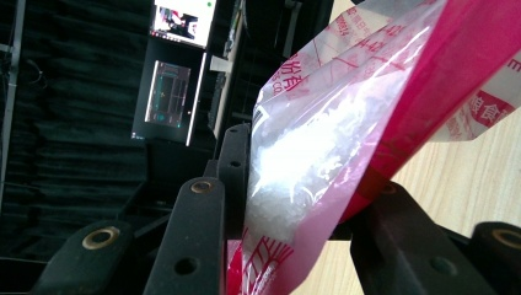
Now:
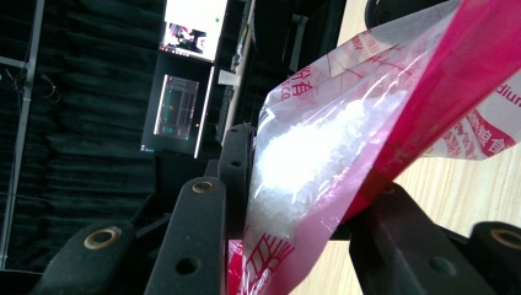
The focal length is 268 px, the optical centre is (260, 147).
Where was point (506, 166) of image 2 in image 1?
[489, 145]
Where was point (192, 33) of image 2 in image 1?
[183, 18]
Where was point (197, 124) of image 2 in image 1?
[189, 112]
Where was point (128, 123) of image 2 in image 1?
[119, 110]
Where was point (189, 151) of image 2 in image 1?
[181, 139]
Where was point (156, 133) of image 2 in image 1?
[147, 120]
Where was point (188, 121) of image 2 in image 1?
[180, 108]
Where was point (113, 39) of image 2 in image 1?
[102, 24]
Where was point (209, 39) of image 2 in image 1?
[201, 24]
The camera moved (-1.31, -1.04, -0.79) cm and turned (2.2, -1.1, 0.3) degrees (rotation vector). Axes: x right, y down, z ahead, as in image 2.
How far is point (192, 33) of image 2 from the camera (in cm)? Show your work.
Match in image 1: (183, 18)
Lens distortion: small
Without the rotation = (183, 18) rotated by (-2.2, 1.1, -0.3) degrees = (189, 31)
Disparity in x = 189 − 192 = -3 px, too small to triangulate
Estimated depth ≈ 160.6 cm
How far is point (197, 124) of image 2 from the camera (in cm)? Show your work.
Match in image 1: (189, 112)
Lens distortion: small
Without the rotation = (189, 112) rotated by (-2.2, 1.1, -0.3) degrees = (195, 123)
Disparity in x = 195 − 197 = -2 px, too small to triangulate
Estimated depth ≈ 165.2 cm
